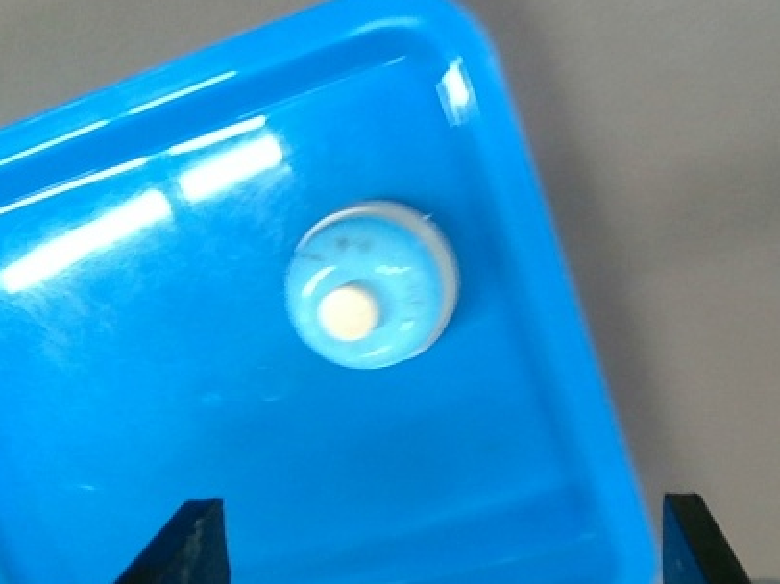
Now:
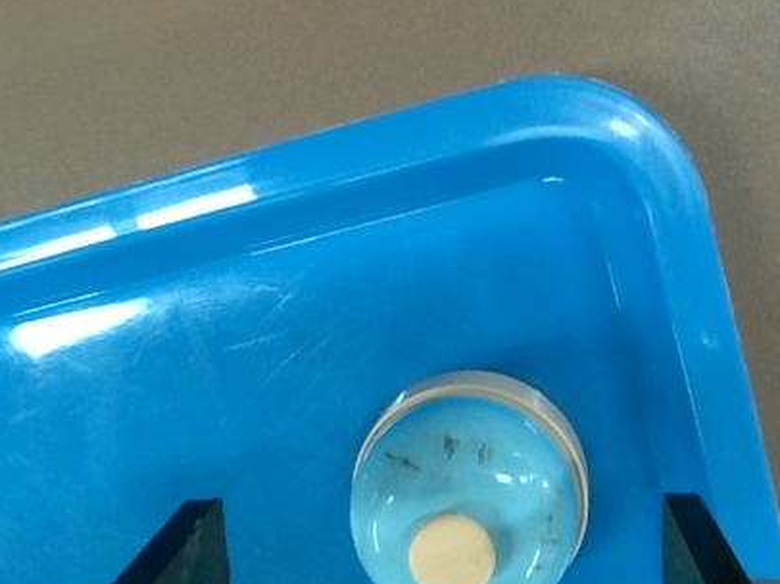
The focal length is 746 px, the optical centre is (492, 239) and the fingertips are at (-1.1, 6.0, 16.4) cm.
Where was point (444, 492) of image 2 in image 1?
[341, 273]
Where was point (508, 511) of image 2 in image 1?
[384, 282]
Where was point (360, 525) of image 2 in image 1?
[290, 301]
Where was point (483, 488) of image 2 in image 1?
[366, 269]
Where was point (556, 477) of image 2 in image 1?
[417, 260]
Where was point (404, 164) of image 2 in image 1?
[294, 53]
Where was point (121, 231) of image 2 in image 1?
[113, 118]
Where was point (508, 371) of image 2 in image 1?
[390, 198]
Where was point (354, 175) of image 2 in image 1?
[262, 64]
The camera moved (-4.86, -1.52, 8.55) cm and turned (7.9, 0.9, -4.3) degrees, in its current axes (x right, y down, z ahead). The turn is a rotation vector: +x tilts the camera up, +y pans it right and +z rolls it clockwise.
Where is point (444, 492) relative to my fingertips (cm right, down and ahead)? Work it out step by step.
Match in image 1: (341, 273)
Lens distortion: small
Without the rotation = (341, 273) rotated by (-7.9, -0.9, 4.3) degrees = (320, 365)
Disparity in y = 365 - 492 = -127 px
Pixels from centre = 365 - 239 = 126 px
Depth = (focal length * move down - pixels from centre * move ahead) / disparity = (746 * (-1.52) - 126 * 8.55) / (-127) = (-1133.92 - 1077.3) / (-127) = -2211.22 / (-127) = 17.4 cm
Right of the camera = (x - centre x) * depth / focal length = (444 - 492) * 17.4 / 746 = -1.1 cm
Down from the camera = (y - centre y) * depth / focal length = (492 - 239) * 17.4 / 746 = 5.9 cm
Offset = (right, down, depth) - fingertips = (-1.1, 5.9, 17.4) - (-1.1, 6.0, 16.4) = (0.0, -0.1, 1.0) cm
Is that point where the fingertips would close? maybe
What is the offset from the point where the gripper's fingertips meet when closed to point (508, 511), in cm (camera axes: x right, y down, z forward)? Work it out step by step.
Match in image 1: (384, 282)
Lens distortion: small
Without the rotation = (384, 282) rotated by (-7.9, -0.9, 4.3) degrees = (363, 378)
Disparity in x = 363 - 508 = -145 px
Pixels from centre = 363 - 492 = -129 px
Depth = (focal length * move right - pixels from centre * move ahead) / disparity = (746 * (-4.86) - (-129) * 8.55) / (-145) = (-3625.56 - (-1102.95)) / (-145) = -2522.61 / (-145) = 17.4 cm
Right of the camera = (x - centre x) * depth / focal length = (508 - 492) * 17.4 / 746 = 0.4 cm
Down from the camera = (y - centre y) * depth / focal length = (511 - 239) * 17.4 / 746 = 6.3 cm
Offset = (right, down, depth) - fingertips = (0.4, 6.3, 17.4) - (-1.1, 6.0, 16.4) = (1.5, 0.3, 1.0) cm
Is that point where the fingertips would close? maybe
